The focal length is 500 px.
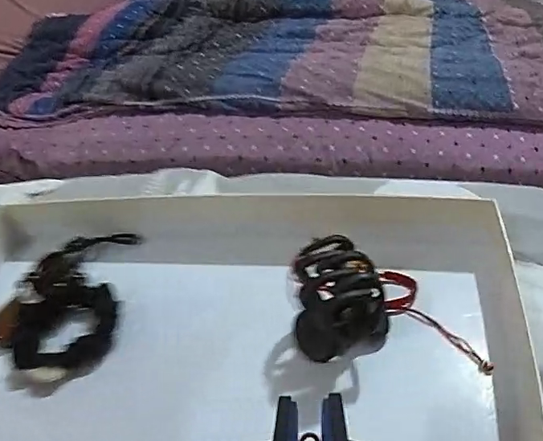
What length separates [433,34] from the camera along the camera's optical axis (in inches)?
48.18

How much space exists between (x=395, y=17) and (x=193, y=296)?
135.6 centimetres

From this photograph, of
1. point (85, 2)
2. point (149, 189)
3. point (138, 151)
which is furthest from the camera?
point (85, 2)

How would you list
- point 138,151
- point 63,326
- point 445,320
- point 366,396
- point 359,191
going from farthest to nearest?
point 138,151, point 359,191, point 63,326, point 445,320, point 366,396

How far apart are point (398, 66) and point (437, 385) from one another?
0.951 m

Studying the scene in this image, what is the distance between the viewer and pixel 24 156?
1.165 m

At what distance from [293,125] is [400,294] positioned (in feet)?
2.563

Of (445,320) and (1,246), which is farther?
(1,246)

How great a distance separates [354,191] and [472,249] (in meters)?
0.099

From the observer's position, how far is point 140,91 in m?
1.175

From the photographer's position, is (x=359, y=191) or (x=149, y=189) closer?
(x=359, y=191)

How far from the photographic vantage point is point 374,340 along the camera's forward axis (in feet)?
0.756

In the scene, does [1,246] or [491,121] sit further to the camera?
[491,121]

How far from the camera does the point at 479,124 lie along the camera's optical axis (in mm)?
894

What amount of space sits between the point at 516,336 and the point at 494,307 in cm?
3.4

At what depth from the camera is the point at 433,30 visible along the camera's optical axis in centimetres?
124.6

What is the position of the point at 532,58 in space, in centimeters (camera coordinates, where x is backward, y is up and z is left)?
(-103.1, 40.9, -61.5)

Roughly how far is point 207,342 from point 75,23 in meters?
1.614

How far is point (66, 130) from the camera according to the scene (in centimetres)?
117.0

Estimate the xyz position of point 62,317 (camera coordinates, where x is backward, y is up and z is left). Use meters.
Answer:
(-0.269, -0.054, 0.124)

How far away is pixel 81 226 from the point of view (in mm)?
312

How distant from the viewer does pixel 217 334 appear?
0.811 ft

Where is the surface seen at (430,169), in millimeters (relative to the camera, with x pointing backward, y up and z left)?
(-889, 100, -295)
